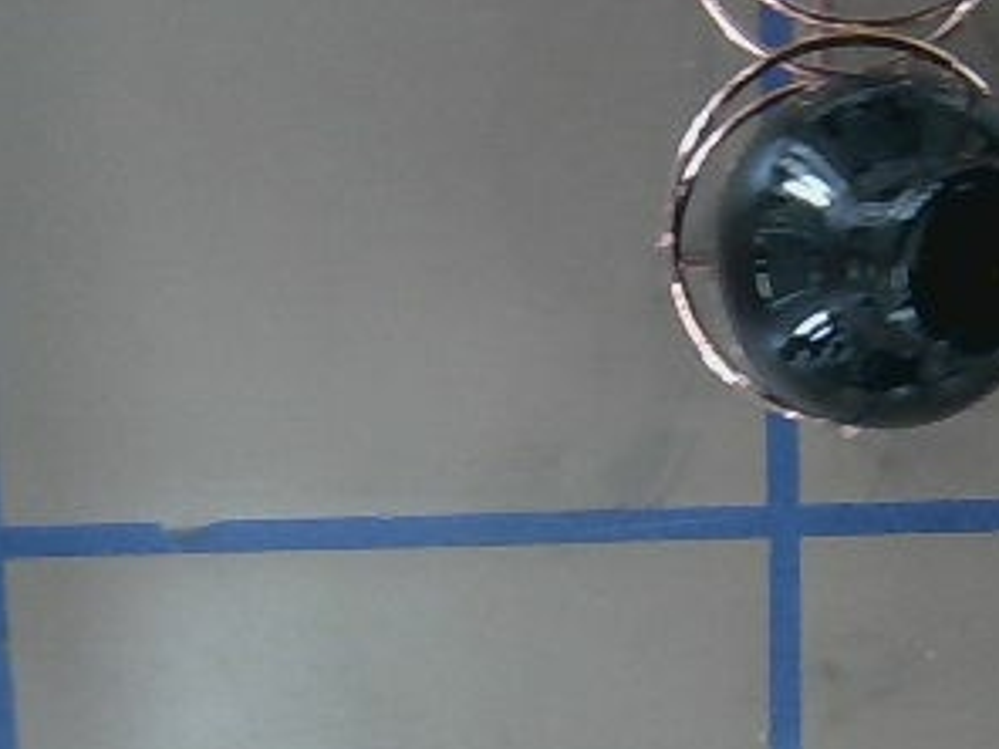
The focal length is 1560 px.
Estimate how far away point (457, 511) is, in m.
0.472
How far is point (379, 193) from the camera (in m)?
0.459
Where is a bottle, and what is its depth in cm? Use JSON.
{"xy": [892, 241], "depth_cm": 22.3}
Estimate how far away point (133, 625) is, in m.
0.477
